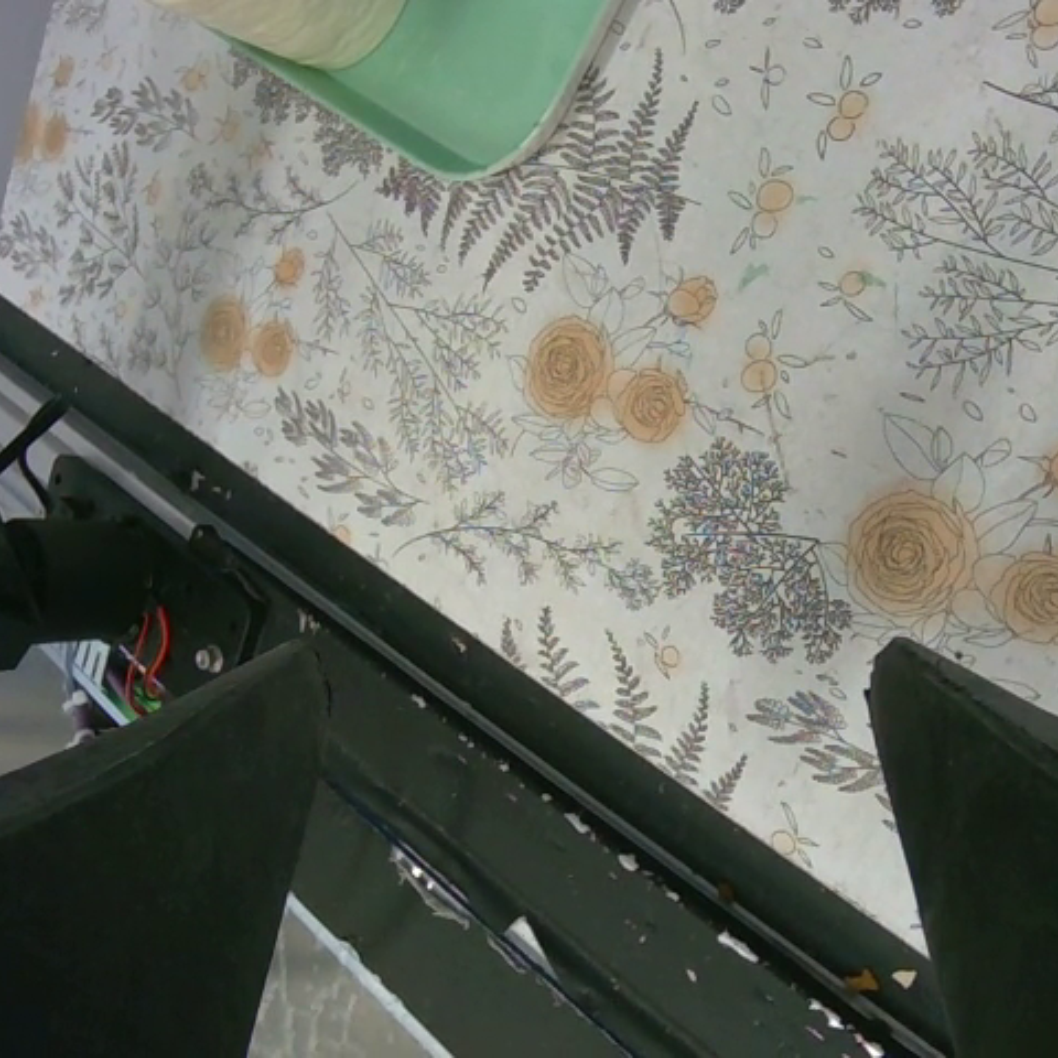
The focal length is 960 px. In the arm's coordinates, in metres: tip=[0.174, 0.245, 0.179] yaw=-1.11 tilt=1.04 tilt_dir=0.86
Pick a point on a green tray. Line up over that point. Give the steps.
Green tray: at (459, 93)
Going straight down, the gripper lands at: (914, 617)
Offset right in the image ≈ -0.179 m
Offset up in the image ≈ 0.214 m
Image right, in the arm's axes = (cos(yaw), sin(yaw)) = (cos(-1.11), sin(-1.11)) = (0.445, -0.896)
Image up, in the arm's axes = (-sin(yaw), cos(yaw)) = (0.896, 0.445)
Move = offset right · image right + offset up · image up = -0.179 · (0.445, -0.896) + 0.214 · (0.896, 0.445) = (0.112, 0.256) m
Target = tip + move = (0.174, 0.245) + (0.112, 0.256) = (0.286, 0.501) m
Distance to move = √(0.112² + 0.256²) = 0.279 m
Lined up already (within 0.02 m)? 0.279 ≥ 0.02, so no
